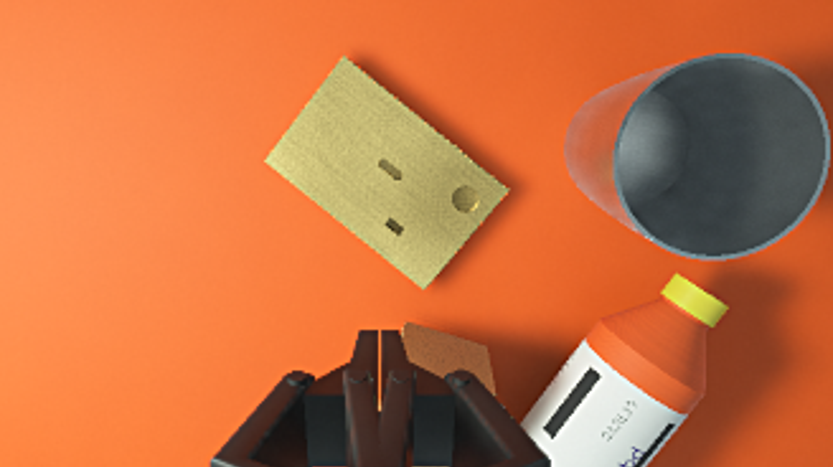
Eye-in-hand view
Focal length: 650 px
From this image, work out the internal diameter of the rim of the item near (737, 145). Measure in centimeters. 7 cm
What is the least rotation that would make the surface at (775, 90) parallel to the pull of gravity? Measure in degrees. 1 degree
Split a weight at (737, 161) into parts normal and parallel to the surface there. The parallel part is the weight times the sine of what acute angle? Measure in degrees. 88 degrees
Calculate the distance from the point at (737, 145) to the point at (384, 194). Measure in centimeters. 18 cm
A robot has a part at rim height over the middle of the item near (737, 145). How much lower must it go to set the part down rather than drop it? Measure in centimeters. 12 cm
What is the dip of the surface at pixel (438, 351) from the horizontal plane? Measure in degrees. 90 degrees
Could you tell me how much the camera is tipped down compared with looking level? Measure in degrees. 80 degrees
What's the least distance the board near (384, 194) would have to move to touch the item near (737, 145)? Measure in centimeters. 3 cm
